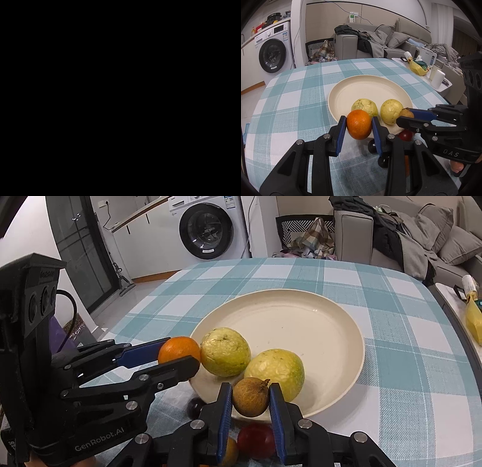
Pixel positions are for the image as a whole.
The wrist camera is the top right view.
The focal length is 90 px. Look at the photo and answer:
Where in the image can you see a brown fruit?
(406, 114)

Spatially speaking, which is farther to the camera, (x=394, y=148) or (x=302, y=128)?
(x=302, y=128)

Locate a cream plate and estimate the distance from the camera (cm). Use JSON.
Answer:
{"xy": [361, 86], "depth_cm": 30.9}

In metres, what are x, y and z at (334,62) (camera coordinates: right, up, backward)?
(-0.136, 0.179, -0.486)

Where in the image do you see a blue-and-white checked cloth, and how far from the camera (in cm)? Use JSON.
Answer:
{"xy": [301, 93], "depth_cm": 27.4}

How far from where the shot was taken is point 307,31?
4.370 ft

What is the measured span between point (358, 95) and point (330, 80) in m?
0.143

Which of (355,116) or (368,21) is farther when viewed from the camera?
(368,21)

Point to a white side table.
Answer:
(441, 89)

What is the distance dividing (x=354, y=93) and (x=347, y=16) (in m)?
1.972

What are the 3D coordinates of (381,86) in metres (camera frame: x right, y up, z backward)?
(0.078, 0.028, -0.313)

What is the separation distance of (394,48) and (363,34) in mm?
661

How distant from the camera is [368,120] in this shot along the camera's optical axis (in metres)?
0.115

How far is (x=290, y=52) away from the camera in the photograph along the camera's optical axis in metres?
1.015

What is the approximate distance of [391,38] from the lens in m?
1.494

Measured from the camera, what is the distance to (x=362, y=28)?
5.059ft

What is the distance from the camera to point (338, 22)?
1437 mm

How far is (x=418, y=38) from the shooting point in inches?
80.95

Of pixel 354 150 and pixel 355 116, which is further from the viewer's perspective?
pixel 354 150

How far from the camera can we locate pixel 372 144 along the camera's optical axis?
148mm

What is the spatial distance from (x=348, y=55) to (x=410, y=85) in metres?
1.060
